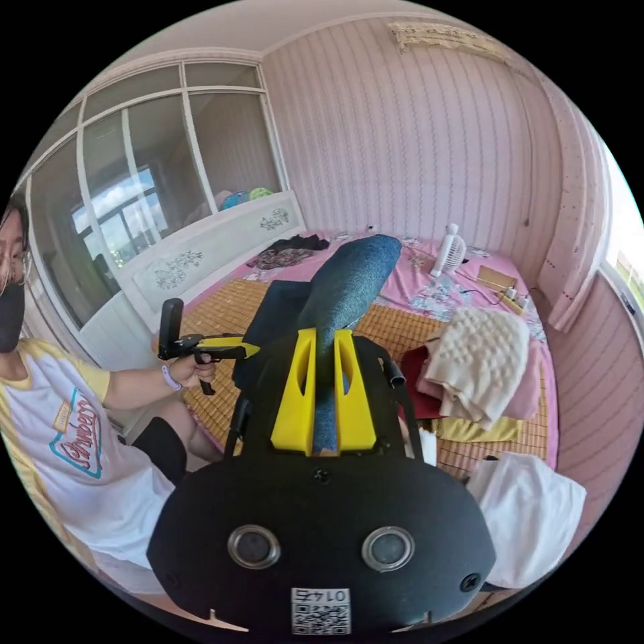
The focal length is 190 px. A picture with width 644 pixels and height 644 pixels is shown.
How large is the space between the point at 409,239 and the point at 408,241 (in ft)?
0.283

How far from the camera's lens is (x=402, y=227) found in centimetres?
155.3

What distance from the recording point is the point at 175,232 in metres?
1.035

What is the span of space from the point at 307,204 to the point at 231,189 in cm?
86.3

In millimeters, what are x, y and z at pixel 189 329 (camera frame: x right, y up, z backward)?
(-849, -12, -1019)

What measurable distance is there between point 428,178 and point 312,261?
123.2 cm

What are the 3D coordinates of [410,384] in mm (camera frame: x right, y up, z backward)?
(250, -162, -488)

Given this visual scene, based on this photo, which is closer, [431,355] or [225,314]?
[431,355]

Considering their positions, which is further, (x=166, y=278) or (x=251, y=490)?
(x=166, y=278)

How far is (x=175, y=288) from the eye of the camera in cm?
115.1

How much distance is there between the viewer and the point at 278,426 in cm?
6.3

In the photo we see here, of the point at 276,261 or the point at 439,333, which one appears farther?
the point at 276,261

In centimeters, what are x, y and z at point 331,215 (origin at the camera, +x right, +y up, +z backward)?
(8.5, 122.5, -185.1)

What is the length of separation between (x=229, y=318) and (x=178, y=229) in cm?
96.3

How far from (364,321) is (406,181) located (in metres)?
1.399

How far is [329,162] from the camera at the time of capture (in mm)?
1405

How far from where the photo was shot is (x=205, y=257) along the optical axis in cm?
128.8

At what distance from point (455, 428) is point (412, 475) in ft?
1.858

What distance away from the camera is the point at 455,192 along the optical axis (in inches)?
42.05

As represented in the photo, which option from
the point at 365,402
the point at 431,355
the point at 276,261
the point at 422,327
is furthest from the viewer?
the point at 276,261

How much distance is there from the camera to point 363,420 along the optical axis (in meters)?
0.064

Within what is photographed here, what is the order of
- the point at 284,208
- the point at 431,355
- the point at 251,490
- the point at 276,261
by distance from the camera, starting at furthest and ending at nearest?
the point at 284,208 > the point at 276,261 > the point at 431,355 > the point at 251,490

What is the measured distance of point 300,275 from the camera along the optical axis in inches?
49.47
